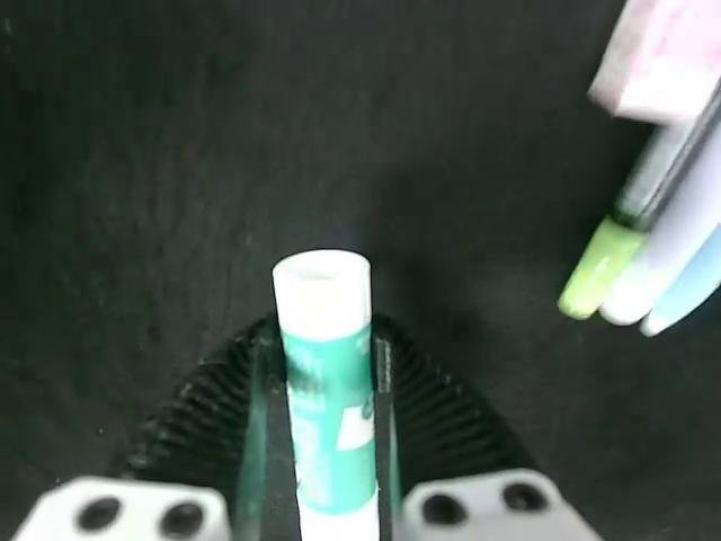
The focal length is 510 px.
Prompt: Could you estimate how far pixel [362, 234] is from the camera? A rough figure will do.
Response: approximately 14 centimeters

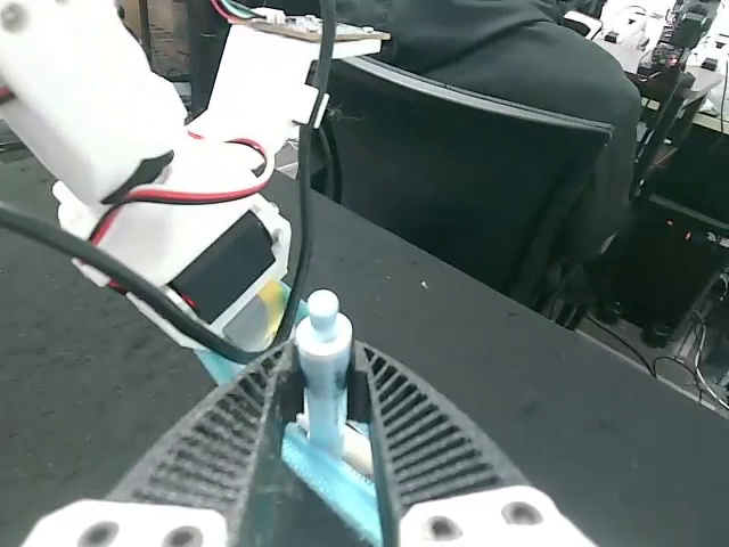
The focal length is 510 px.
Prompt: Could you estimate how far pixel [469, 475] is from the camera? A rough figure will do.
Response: approximately 9 centimeters

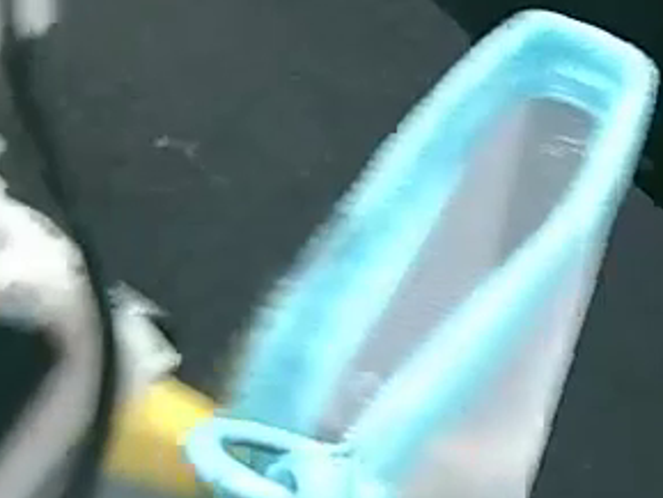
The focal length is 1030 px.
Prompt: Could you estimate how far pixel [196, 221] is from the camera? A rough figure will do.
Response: approximately 43 centimeters

